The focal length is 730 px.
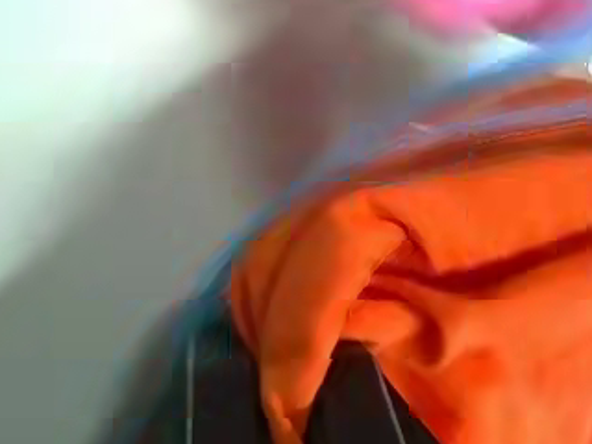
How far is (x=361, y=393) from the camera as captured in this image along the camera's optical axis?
0.234 feet

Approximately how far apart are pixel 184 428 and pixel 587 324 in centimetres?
6.8

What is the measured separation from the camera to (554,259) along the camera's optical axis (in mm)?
103

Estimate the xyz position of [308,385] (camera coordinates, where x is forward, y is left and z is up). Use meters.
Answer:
(0.070, -0.001, -0.016)

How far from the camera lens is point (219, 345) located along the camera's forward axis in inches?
2.93

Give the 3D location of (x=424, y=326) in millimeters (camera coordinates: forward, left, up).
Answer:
(92, -16, -13)

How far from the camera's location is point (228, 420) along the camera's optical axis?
6.5cm

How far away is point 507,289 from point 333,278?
3.0cm

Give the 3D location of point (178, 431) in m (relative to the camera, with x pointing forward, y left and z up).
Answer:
(0.064, 0.011, -0.019)

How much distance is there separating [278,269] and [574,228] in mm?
47

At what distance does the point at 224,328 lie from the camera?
7.7cm

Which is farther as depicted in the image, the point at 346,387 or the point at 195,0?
the point at 195,0

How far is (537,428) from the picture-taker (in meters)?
0.115

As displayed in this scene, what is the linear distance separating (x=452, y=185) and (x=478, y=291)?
14mm

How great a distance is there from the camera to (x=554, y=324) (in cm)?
10.3

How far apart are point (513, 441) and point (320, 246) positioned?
5.1 centimetres

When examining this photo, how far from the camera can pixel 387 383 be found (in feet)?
0.240

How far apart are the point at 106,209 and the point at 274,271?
0.026m

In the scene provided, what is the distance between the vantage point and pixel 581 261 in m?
0.104
